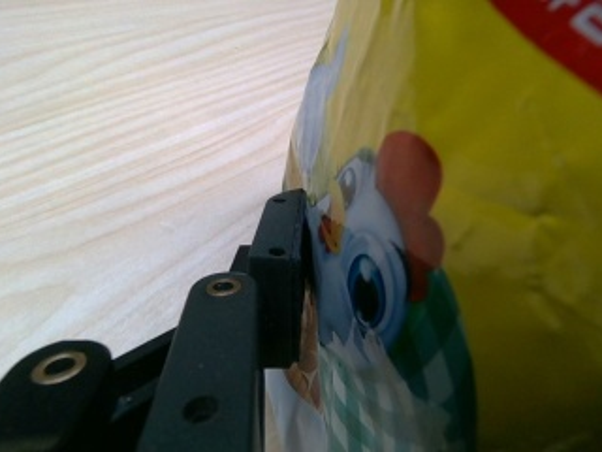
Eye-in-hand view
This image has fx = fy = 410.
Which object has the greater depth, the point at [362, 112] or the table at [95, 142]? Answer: The table at [95, 142].
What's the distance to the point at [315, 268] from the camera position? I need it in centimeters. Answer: About 9.5 cm.
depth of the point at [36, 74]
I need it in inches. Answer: About 8.2 in.
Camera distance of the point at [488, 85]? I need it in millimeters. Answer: About 52 mm.
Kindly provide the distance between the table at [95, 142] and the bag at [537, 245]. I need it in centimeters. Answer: About 19.0 cm.
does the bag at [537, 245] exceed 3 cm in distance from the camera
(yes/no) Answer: Yes.
